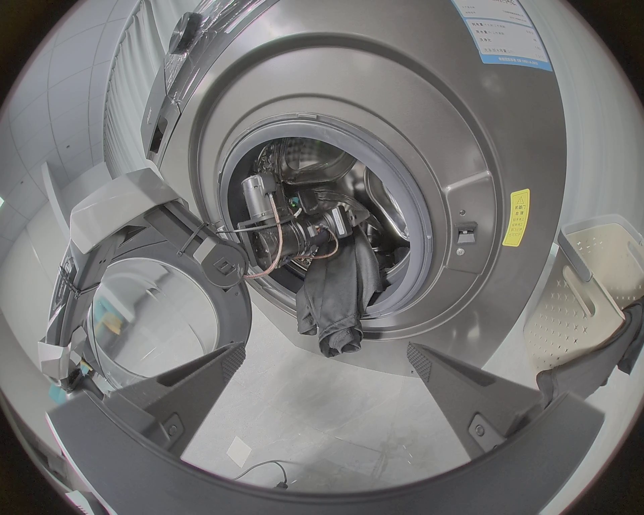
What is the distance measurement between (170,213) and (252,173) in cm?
14.5

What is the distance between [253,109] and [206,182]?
0.533ft

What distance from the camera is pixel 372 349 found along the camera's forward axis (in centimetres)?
36.4

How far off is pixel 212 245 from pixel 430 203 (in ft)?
0.763

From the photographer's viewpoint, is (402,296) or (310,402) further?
(310,402)

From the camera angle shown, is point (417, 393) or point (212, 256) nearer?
point (212, 256)

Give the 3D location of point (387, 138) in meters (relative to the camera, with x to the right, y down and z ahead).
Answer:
(0.053, -0.096, 0.119)

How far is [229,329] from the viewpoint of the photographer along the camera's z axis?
1.165 ft

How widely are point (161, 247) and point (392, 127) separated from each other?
383 mm

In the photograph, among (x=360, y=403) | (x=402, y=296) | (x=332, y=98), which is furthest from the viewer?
(x=360, y=403)

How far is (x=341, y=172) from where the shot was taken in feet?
1.417

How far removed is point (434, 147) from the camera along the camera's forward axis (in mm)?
106

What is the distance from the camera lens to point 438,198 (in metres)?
0.132

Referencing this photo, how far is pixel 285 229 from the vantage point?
8.91 inches

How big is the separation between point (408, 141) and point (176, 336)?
50.5cm

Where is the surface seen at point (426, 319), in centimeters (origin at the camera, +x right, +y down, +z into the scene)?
(15.5, 9.3, 22.8)

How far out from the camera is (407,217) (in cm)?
15.3

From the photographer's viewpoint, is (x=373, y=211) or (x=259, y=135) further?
(x=373, y=211)

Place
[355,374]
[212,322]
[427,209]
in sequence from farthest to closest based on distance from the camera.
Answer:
[355,374] > [212,322] > [427,209]

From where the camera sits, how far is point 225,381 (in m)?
0.073

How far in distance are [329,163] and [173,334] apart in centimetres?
56.1

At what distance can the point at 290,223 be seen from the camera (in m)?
0.234

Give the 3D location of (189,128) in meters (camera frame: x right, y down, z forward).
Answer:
(-0.189, -0.182, 0.173)
